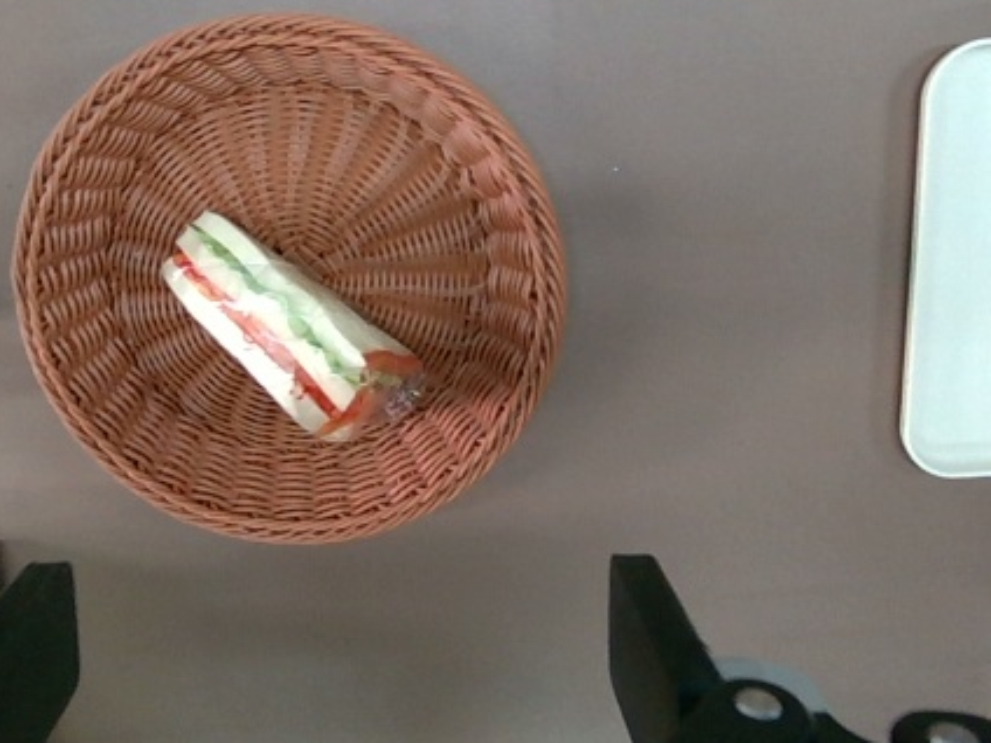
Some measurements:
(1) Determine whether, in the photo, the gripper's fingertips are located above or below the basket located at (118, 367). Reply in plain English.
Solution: In the photo, the gripper's fingertips are below the basket located at (118, 367).
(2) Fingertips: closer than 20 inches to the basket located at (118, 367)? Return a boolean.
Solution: True
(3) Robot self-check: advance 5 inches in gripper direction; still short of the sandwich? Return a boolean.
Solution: True
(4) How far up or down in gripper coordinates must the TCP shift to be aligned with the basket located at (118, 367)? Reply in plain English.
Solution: Move 3.2 inches down.
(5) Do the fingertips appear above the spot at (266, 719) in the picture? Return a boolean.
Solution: True.
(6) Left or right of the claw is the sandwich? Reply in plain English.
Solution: Left, I think.
